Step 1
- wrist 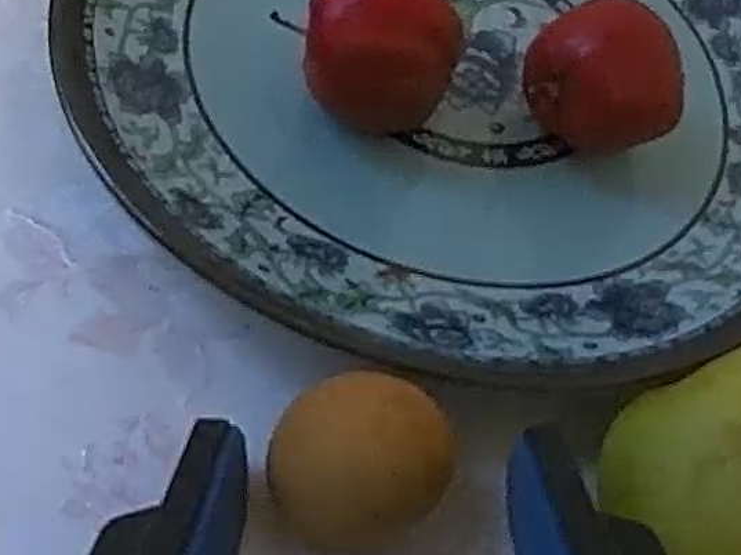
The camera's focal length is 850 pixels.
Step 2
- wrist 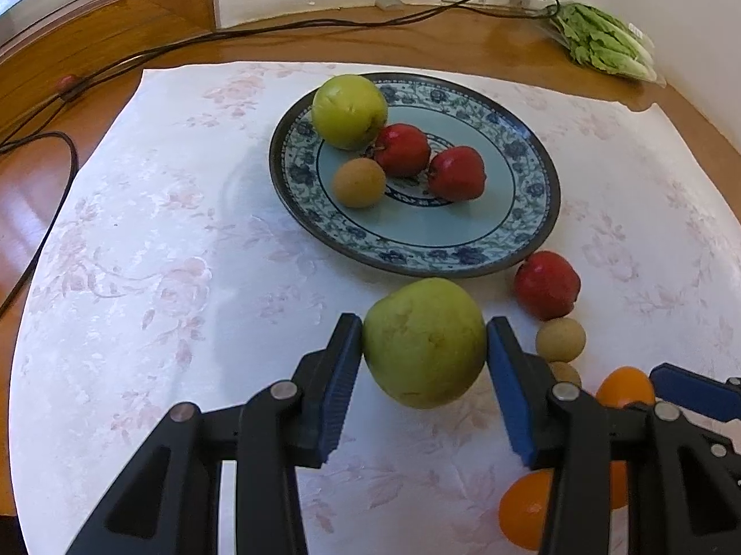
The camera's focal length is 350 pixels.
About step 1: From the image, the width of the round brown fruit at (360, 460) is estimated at 28 millimeters.
